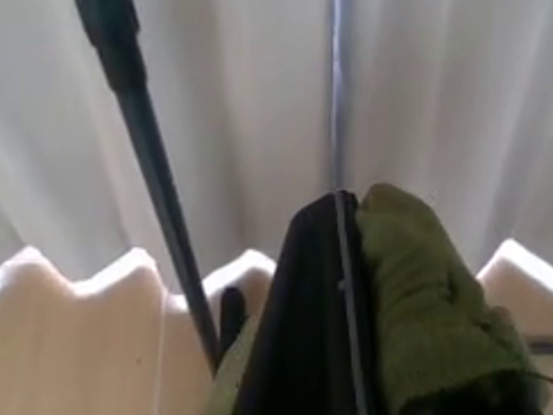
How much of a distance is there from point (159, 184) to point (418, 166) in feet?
1.574

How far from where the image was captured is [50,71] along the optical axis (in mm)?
840

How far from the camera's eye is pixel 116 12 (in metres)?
0.427

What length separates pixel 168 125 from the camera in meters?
0.903

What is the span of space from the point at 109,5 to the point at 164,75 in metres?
0.412

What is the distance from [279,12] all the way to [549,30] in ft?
0.876

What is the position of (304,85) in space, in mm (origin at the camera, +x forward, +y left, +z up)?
(804, -29, 131)

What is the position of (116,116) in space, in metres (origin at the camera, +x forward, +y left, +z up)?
(0.909, 0.193, 0.109)

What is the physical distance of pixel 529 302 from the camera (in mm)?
1183

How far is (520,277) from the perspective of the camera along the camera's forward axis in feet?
3.932

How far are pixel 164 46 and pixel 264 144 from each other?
0.205 metres

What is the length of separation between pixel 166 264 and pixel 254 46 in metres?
0.504

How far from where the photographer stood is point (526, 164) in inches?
37.47

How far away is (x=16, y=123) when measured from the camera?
2.925 feet

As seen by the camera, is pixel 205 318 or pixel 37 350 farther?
pixel 37 350

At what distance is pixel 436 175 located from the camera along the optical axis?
3.220ft

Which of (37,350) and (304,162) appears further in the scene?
(37,350)

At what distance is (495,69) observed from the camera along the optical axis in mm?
790

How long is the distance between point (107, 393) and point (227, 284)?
25.6 centimetres

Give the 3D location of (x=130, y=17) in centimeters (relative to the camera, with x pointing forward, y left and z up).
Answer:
(43.6, 8.4, 10.9)
